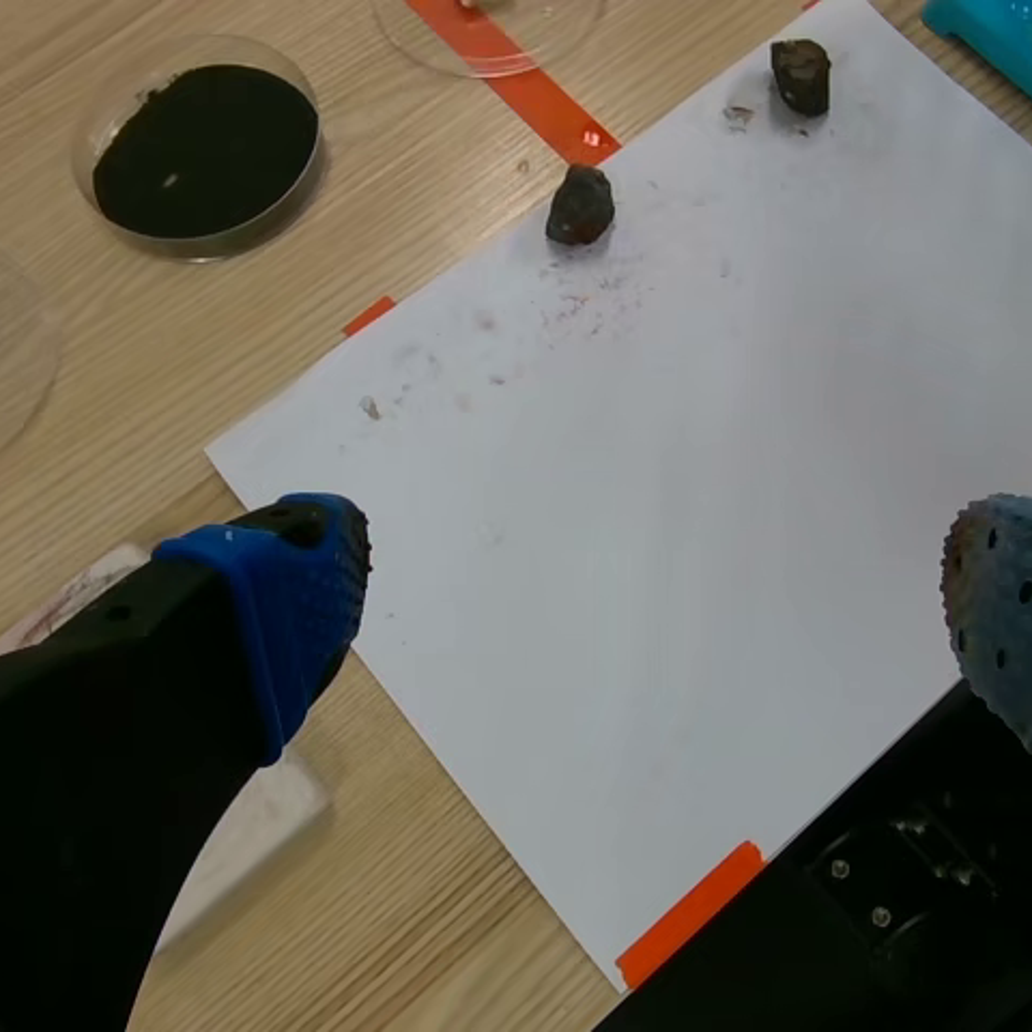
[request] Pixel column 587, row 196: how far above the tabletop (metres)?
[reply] 0.018 m
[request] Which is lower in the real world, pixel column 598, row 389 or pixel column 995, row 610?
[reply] Pixel column 598, row 389
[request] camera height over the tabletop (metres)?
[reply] 0.254 m
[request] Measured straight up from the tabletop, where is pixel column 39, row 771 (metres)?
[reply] 0.186 m
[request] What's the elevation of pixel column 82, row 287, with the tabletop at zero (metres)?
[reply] 0.000 m
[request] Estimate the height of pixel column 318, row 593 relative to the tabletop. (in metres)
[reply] 0.149 m
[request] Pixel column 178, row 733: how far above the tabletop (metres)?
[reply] 0.168 m
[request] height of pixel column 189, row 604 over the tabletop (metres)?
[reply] 0.171 m
